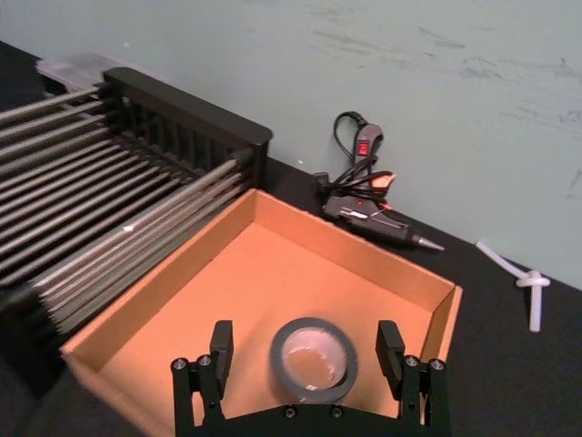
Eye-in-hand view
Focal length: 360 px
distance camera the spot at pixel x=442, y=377 0.149 m.
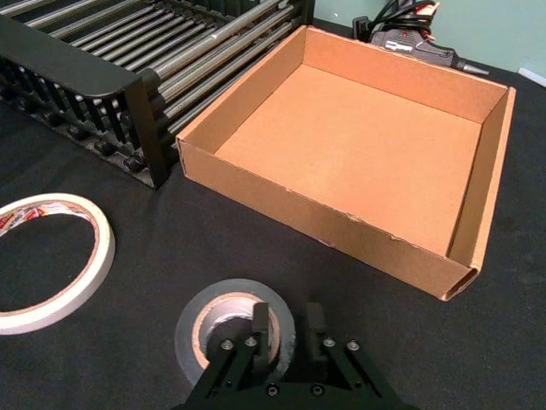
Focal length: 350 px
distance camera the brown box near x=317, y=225 0.222 m.
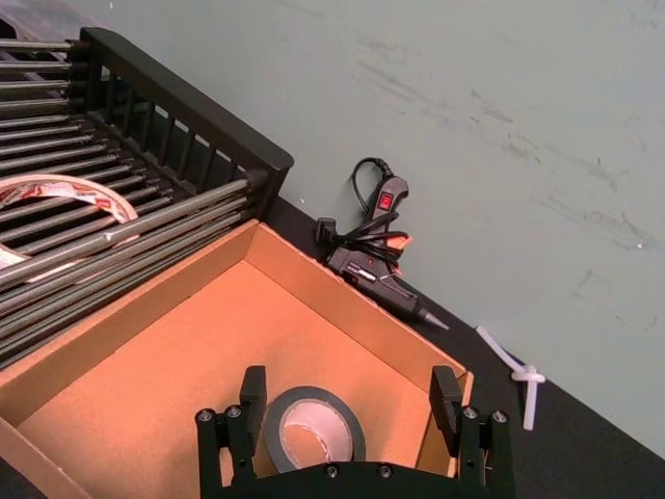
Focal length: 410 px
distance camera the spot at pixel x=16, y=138 0.318 m.
